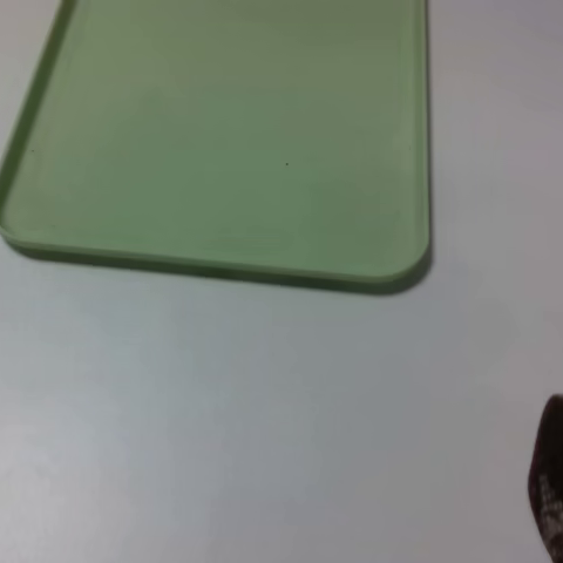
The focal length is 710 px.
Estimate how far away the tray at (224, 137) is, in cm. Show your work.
True span ~ 27.0 cm
Opposite edges: (9, 143), (427, 143)
Apparent span = 427 - 9 = 418 px
Distance = focal length * true span / apparent span = 710 * 27.0 / 418 = 45.9 cm
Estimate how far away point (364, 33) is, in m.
0.521
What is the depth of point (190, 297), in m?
0.410
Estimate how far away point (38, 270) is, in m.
0.423
